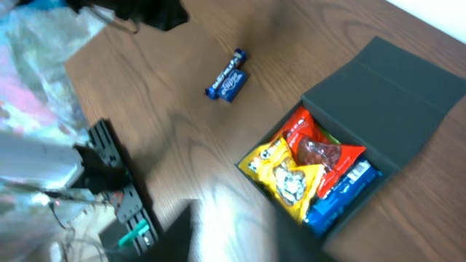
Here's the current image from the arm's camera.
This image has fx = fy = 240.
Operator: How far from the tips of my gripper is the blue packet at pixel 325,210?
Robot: 36 centimetres.
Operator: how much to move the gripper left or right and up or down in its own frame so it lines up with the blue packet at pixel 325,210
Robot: Right 16 centimetres, down 22 centimetres.
